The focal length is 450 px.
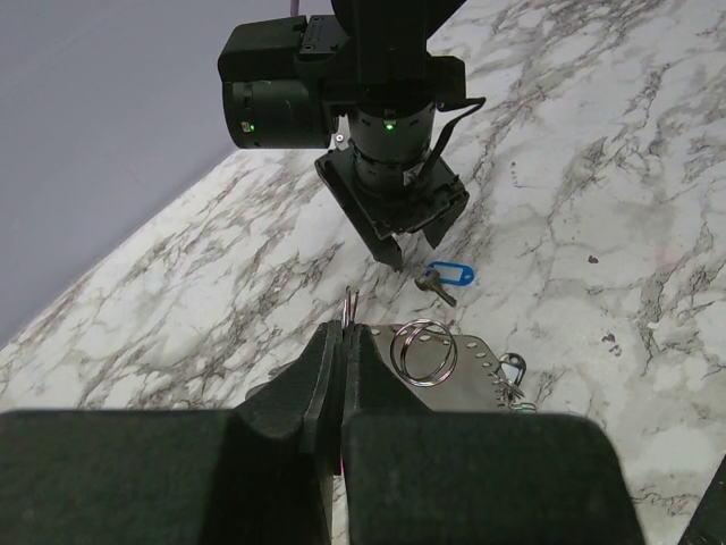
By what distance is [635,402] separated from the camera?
315 millimetres

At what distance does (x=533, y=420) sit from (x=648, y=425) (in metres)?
0.338

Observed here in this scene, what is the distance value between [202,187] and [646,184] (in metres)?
0.590

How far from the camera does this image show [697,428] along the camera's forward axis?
29.4 cm

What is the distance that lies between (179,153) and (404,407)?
2.312 ft

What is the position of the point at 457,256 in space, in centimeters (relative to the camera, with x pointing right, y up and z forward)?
(9.1, 2.2, 44.6)

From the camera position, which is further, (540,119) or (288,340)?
(540,119)

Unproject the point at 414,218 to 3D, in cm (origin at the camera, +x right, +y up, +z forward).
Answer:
(3.7, 4.6, 34.8)

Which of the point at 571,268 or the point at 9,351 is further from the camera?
the point at 9,351

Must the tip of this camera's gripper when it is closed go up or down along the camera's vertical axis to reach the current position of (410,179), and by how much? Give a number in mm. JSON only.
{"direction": "up", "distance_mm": 90}

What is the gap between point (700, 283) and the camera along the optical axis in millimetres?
351

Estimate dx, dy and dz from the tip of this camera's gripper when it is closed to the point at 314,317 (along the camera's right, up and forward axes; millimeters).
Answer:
(-47, -21, 309)

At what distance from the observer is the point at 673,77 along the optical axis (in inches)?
19.71

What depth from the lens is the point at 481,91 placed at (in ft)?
1.980

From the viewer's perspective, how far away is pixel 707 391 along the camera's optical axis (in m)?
0.304

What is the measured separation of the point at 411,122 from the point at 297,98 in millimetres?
68

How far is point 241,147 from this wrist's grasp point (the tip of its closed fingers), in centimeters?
18.3

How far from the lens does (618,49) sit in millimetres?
564

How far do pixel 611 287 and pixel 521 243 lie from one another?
0.092 meters

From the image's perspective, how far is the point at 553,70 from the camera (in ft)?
1.906

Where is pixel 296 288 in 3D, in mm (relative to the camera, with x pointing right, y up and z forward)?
(-77, -12, 490)

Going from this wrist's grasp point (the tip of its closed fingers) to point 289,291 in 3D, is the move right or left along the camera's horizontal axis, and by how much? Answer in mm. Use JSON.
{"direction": "left", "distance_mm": 78}

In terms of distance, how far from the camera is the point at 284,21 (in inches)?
10.33

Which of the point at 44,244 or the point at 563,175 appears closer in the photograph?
the point at 563,175

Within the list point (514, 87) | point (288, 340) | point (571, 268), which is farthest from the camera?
point (514, 87)

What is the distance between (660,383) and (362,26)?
0.308 metres

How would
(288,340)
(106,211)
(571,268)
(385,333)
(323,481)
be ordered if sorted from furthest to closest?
(106,211) → (288,340) → (571,268) → (385,333) → (323,481)
